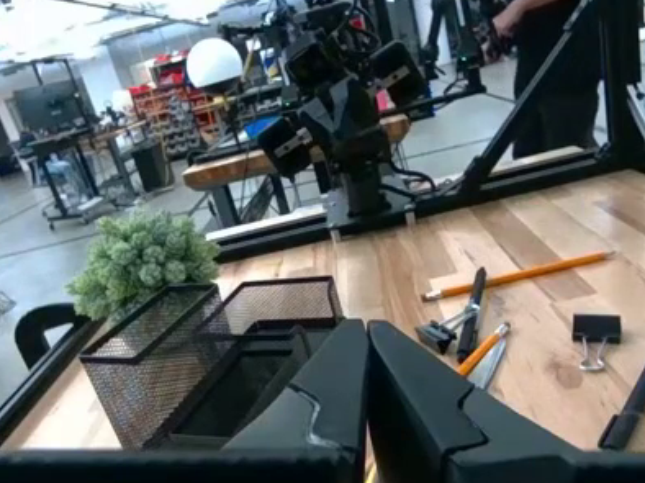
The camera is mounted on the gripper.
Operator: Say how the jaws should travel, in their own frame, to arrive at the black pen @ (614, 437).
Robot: right: 15.3 cm, then down: 14.4 cm, then forward: 15.0 cm
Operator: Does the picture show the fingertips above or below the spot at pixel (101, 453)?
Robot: above
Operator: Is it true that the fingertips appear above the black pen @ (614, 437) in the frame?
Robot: yes
